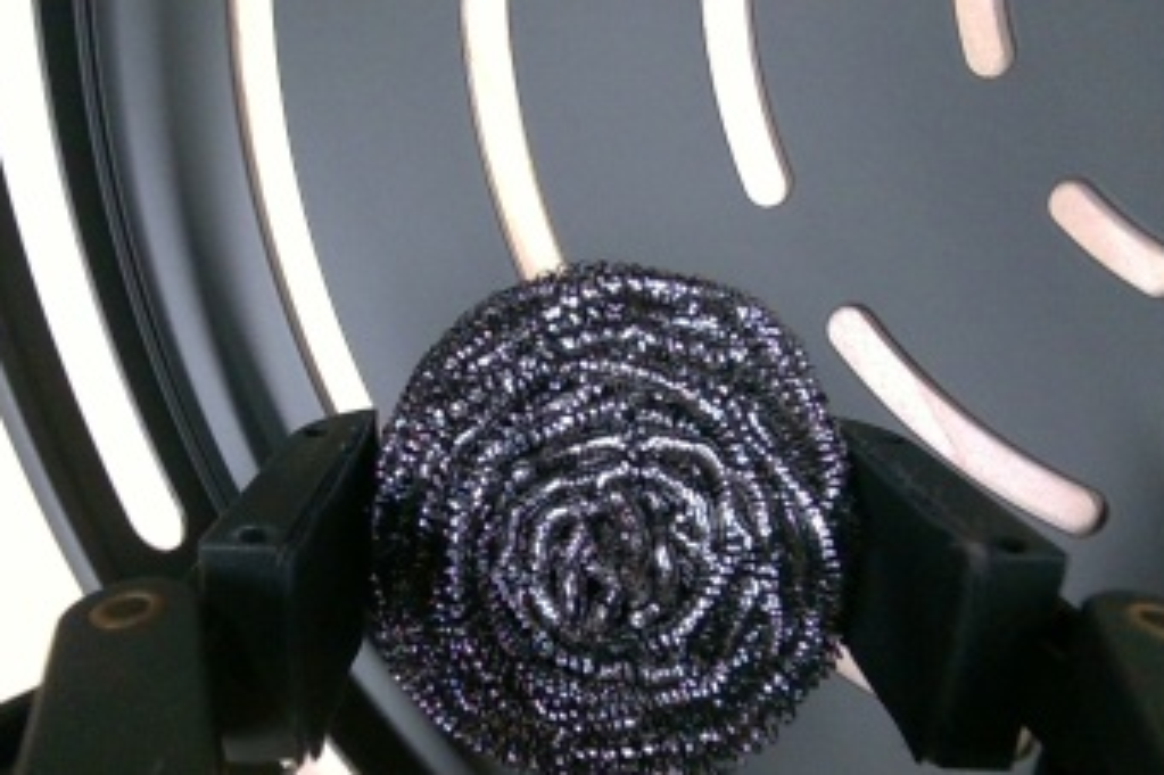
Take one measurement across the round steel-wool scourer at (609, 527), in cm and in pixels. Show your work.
Physical size ≈ 4.5 cm
Edges: (377, 527), (844, 527)
Apparent size = 844 − 377 = 467 px
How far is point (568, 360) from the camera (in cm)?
7.1
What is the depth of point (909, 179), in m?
0.124
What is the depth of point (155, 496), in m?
0.137
